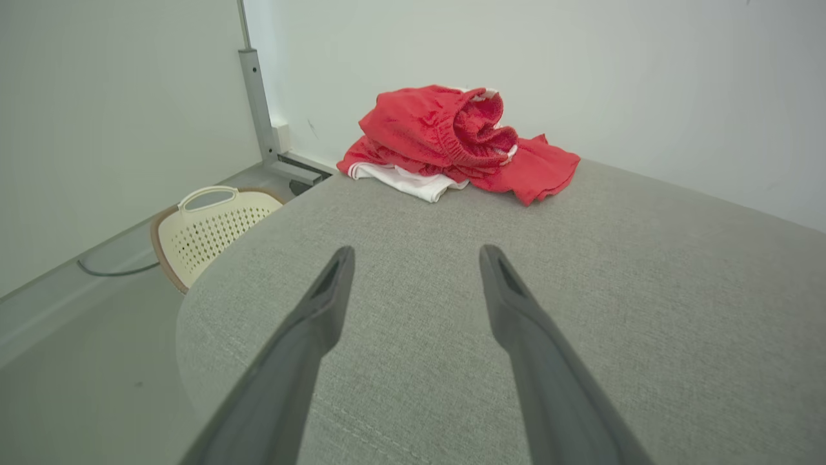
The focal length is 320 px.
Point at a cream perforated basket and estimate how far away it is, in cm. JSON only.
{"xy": [193, 233], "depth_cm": 65.9}
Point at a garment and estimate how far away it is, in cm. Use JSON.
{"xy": [434, 131], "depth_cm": 31.8}
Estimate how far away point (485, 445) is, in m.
0.183
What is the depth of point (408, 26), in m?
0.667
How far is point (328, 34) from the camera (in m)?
0.760
